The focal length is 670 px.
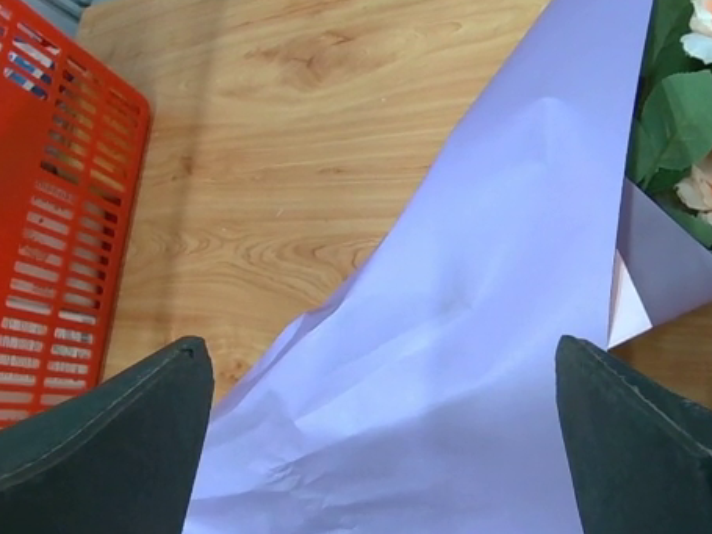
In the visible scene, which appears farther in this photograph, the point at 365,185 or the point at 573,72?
the point at 365,185

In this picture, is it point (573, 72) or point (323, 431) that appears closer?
point (573, 72)

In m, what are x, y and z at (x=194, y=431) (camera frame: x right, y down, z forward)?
(-0.033, 0.034, 0.139)

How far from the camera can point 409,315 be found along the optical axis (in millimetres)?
303

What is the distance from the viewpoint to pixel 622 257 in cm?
25.9

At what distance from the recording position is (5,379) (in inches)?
21.76

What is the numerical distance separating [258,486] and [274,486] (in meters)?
0.011

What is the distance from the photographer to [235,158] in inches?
24.25

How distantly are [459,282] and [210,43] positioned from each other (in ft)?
1.645

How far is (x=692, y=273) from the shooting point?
0.280 metres

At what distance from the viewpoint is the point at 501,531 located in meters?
0.319

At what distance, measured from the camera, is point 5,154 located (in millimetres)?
561

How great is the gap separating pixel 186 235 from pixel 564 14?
41.1 centimetres

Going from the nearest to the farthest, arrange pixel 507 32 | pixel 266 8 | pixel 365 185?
pixel 507 32 → pixel 365 185 → pixel 266 8

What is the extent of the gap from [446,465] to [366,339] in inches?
2.65

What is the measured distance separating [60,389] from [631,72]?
533 millimetres

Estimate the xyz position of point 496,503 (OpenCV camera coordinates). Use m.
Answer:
(0.066, 0.110, 0.308)

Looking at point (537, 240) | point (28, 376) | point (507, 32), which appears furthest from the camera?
point (28, 376)

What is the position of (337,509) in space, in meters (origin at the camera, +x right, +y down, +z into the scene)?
(-0.009, 0.123, 0.341)

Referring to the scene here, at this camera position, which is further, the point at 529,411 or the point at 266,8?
the point at 266,8

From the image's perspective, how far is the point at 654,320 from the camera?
0.268 metres

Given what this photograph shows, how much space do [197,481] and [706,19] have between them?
342mm

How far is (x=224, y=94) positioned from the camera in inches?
25.69
